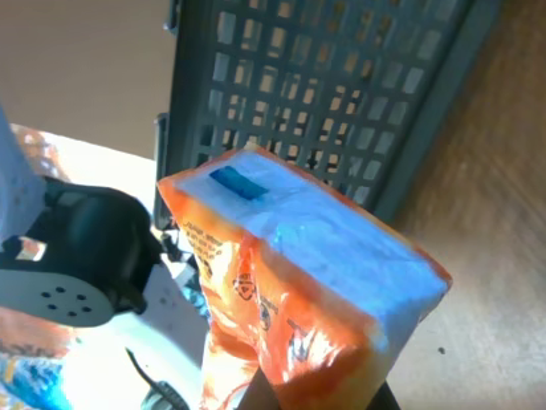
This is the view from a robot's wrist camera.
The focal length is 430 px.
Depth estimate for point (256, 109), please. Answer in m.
It's roughly 0.448 m from the lens.
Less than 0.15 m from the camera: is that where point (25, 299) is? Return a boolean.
false
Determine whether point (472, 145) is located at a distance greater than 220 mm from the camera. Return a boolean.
true
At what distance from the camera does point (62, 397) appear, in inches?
The camera is 126.7 in from point (62, 397).
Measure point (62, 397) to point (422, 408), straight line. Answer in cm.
350.9 cm or so.
